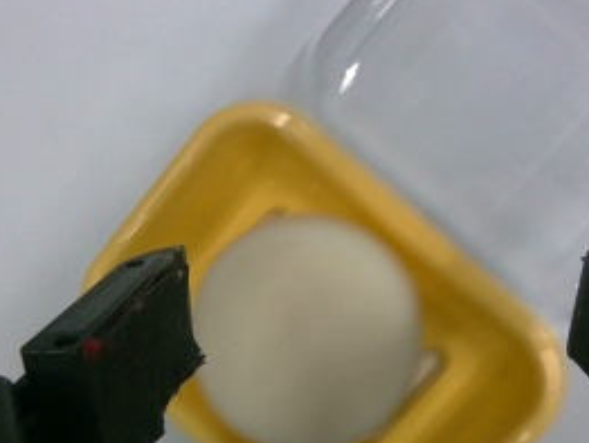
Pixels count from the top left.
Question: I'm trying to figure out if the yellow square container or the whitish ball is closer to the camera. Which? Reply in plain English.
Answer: Between the whitish ball and the yellow square container, the nearer to the camera turns out to be the whitish ball.

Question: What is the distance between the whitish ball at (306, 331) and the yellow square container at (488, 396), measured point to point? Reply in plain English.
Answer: A string stretched from the whitish ball to the yellow square container would measure 0.067 meters.

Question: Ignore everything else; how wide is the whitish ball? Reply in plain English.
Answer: The whitish ball is approximately 0.065 meters in width.

